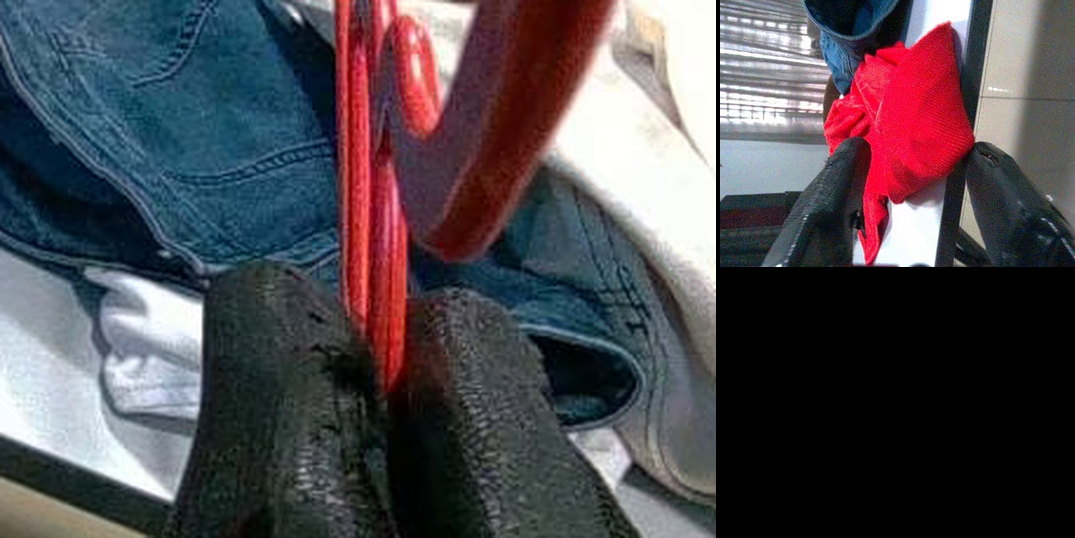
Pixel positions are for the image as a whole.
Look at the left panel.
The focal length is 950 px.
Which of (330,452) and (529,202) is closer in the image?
(330,452)

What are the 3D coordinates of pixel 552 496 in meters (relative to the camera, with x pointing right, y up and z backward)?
(0.013, -0.016, -0.066)

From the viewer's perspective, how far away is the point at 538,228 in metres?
0.31

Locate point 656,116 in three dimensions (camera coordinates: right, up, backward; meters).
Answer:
(0.102, 0.053, -0.331)

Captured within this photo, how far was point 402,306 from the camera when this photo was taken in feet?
0.29

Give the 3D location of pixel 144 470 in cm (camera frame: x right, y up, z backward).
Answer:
(-6.3, -5.9, -27.3)

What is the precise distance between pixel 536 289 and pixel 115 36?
0.835 feet

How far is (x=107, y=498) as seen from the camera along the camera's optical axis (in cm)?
27.2

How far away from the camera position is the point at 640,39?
38.8cm

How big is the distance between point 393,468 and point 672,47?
1.114 ft

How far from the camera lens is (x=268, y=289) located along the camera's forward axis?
3.16 inches

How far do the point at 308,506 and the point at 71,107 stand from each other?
0.30m

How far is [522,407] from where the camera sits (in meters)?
0.07

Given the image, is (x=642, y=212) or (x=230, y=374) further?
(x=642, y=212)

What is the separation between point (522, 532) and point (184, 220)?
260mm

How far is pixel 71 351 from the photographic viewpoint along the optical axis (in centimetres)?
30.7

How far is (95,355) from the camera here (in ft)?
1.01

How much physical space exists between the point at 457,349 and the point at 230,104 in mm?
333

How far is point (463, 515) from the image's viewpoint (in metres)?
0.06

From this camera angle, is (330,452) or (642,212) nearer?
(330,452)
